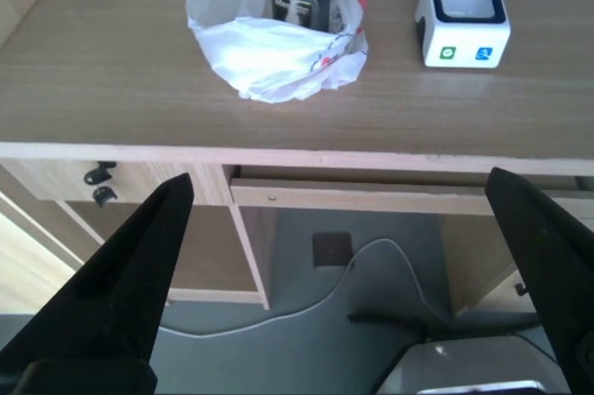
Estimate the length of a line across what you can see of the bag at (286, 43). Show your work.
Real span ≈ 20.0 cm
Opposite edges: (200, 43), (367, 43)
Span in pixels = 367 − 200 = 167 px
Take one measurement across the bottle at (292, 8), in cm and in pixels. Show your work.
Real span ≈ 6.4 cm
Opposite edges: (272, 8), (328, 8)
Span in pixels = 328 − 272 = 56 px
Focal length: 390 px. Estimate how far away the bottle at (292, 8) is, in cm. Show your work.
Distance from the camera = focal length × real span / span in pixels = 390 × 6.4 / 56 = 44.6 cm
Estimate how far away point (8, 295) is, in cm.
83.0
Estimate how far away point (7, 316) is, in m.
1.044
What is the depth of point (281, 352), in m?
0.967
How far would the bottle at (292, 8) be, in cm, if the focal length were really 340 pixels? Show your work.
Distance from the camera = focal length × real span / span in pixels = 340 × 6.4 / 56 = 38.9 cm
